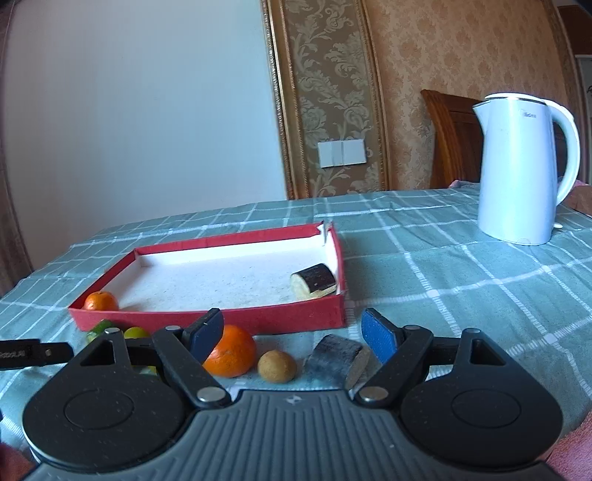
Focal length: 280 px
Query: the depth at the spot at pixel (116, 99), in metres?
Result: Maybe 0.778 metres.
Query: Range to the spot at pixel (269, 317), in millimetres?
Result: Roughly 216 millimetres.
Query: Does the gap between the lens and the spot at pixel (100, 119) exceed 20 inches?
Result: Yes
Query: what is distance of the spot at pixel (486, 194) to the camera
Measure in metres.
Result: The spot at pixel (486, 194) sits about 0.350 metres away.
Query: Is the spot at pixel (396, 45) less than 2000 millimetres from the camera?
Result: Yes
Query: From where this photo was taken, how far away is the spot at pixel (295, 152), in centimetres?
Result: The camera is 87.9 centimetres from the spot at pixel (295, 152).
